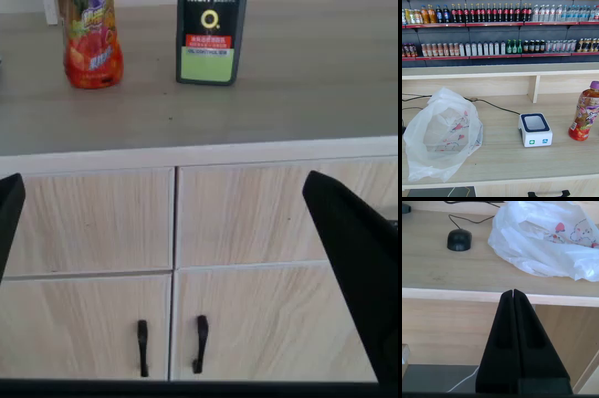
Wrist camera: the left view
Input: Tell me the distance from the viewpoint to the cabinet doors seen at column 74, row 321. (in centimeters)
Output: The cabinet doors seen at column 74, row 321 sits about 38.0 centimeters away.
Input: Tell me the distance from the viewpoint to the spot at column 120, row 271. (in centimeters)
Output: The spot at column 120, row 271 sits about 32.8 centimeters away.
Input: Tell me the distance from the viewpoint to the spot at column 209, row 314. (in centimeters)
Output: The spot at column 209, row 314 sits about 40.0 centimeters away.
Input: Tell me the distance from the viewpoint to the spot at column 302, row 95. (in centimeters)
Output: The spot at column 302, row 95 sits about 32.7 centimeters away.
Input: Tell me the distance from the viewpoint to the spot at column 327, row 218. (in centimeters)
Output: The spot at column 327, row 218 sits about 11.7 centimeters away.
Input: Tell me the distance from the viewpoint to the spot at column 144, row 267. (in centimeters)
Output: The spot at column 144, row 267 sits about 32.9 centimeters away.
